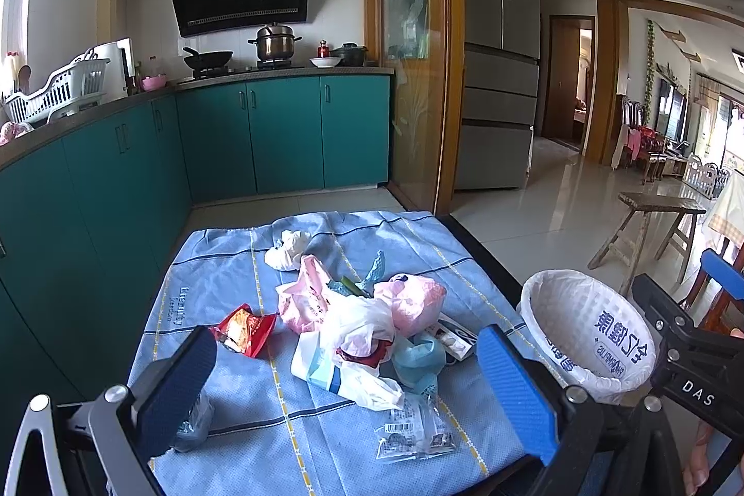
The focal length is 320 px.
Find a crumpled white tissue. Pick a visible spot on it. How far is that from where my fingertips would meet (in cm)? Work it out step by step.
Where the fingertips would meet: pixel (345, 321), depth ≈ 13.1 cm
Crumpled white tissue: pixel (287, 251), depth ≈ 48.6 cm
Ahead = object depth - fingertip depth = 48.6 - 13.1 = 35.5 cm
Right of the fingertips ≈ -9.0 cm
Down from the fingertips ≈ -1.6 cm
Total distance = sqrt(ahead^2 + right^2 + down^2) = sqrt(35.5^2 + (-9.0)^2 + (-1.6)^2) = 36.7 cm
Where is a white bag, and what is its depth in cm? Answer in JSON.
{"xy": [359, 320], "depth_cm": 27.5}
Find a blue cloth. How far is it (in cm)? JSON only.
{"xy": [235, 490], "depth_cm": 20.8}
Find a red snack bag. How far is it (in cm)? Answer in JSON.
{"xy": [242, 330], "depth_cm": 36.6}
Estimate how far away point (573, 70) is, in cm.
349.9
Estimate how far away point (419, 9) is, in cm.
123.0
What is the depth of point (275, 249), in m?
0.515
